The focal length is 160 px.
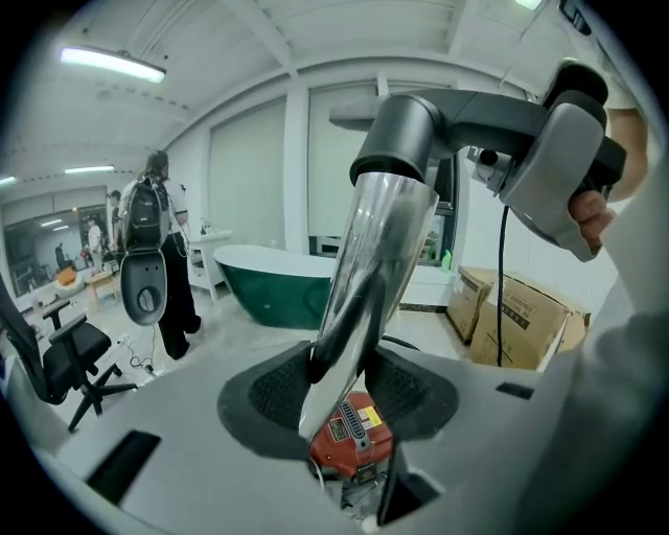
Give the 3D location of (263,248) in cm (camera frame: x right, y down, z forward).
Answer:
(-80.9, -18.5, 166.2)

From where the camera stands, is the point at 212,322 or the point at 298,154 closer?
the point at 212,322

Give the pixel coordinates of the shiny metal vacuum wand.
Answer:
(367, 260)

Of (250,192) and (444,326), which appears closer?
(444,326)

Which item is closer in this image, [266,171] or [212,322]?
[212,322]

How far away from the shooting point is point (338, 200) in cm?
162.8

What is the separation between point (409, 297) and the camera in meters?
1.577

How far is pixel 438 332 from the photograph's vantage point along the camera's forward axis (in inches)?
47.72

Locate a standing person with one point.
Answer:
(179, 293)

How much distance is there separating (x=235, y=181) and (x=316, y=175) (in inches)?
46.01

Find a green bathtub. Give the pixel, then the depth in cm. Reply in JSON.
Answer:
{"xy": [272, 285], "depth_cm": 109.0}

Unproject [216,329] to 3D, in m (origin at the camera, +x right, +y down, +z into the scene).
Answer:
(-1.082, 0.588, 1.169)

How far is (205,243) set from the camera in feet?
4.849

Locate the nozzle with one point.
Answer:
[404,133]

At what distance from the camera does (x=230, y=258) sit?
1.282 meters

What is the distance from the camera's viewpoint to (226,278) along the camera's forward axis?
1119 mm

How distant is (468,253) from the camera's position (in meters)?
1.282

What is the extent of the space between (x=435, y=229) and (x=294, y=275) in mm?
1683

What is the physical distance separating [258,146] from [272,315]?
2.006 metres

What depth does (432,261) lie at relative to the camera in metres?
1.711

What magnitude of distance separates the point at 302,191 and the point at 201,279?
161.6 centimetres
